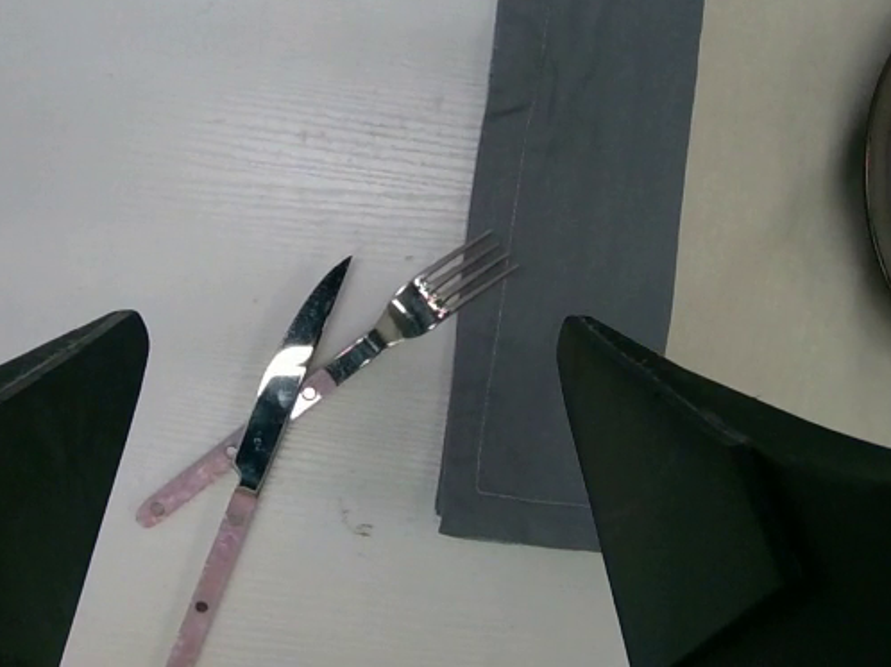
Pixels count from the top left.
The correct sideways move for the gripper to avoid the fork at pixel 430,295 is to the left.
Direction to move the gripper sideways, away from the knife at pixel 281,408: right.
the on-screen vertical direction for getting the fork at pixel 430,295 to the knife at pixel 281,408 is down
